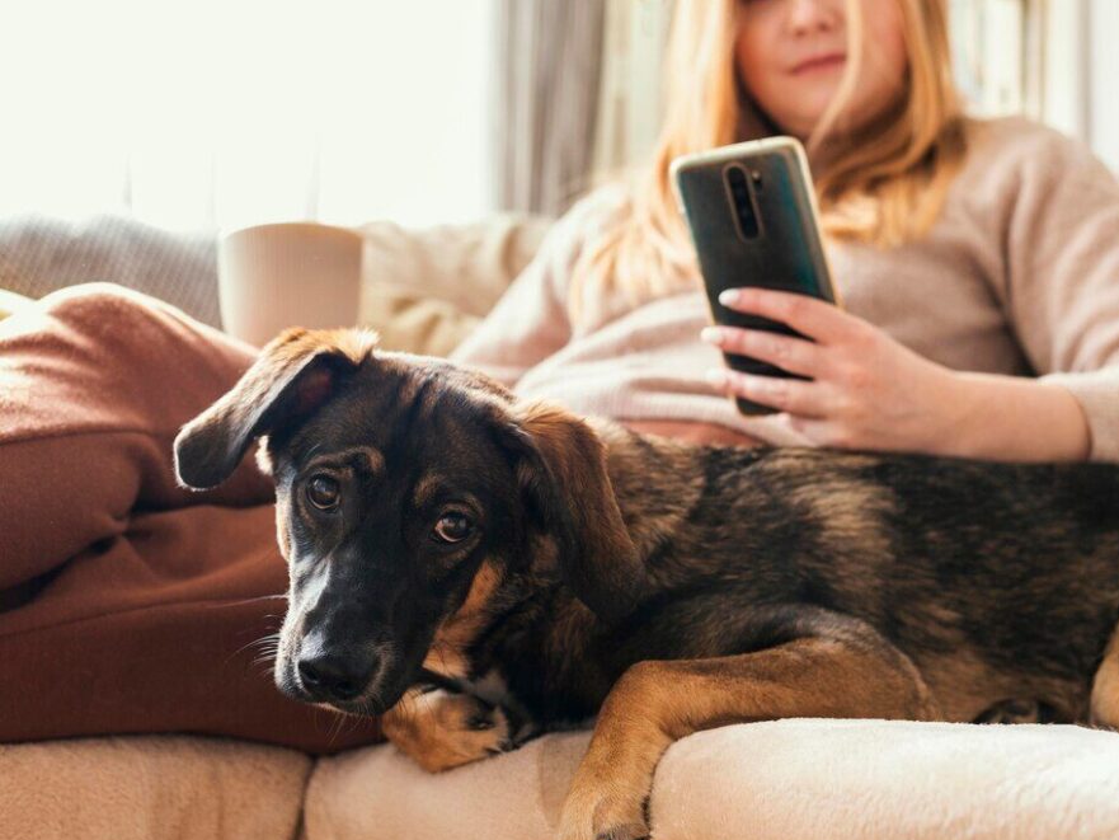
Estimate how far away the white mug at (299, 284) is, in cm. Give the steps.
Edge pixels: (218, 284), (361, 284)
Physical size: about 9.2 cm
Size in pixels = 361 - 218 = 143 px
Focal length: about 1770 px
Depth = focal length * physical size / size in pixels = 1770 * 9.2 / 143 = 113.9 cm
